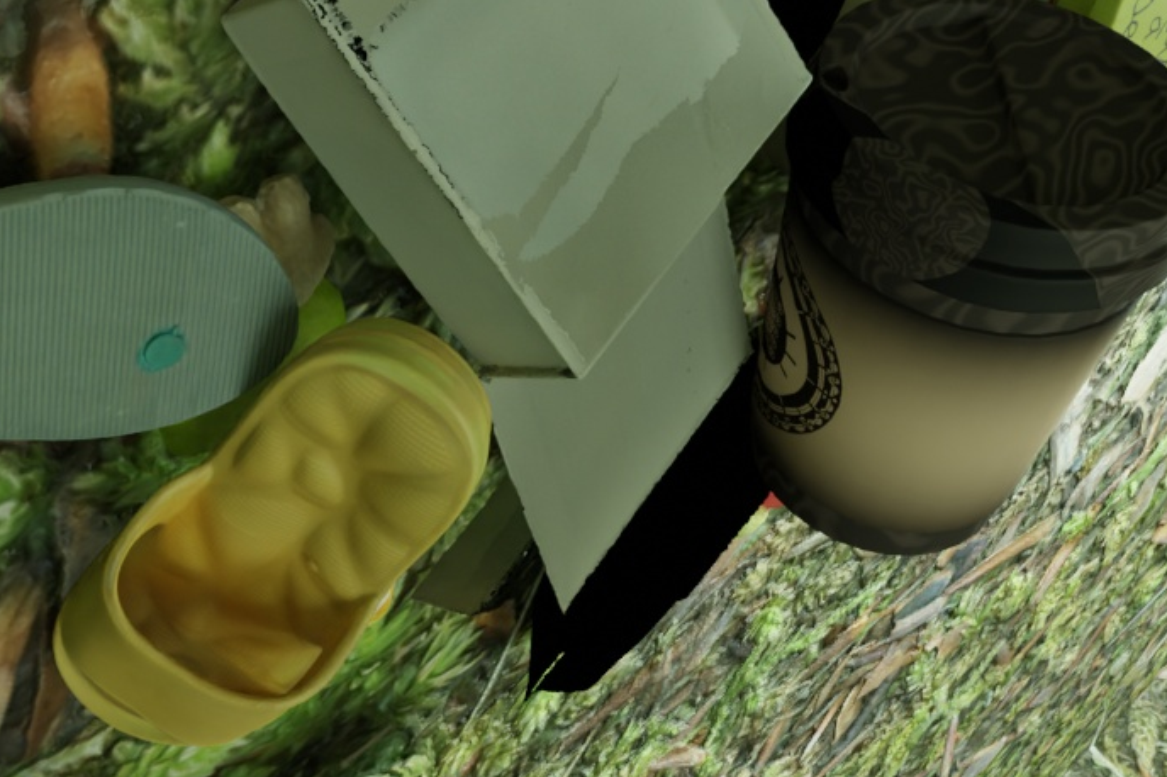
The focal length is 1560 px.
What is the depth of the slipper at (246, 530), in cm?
58.6
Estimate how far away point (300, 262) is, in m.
0.59
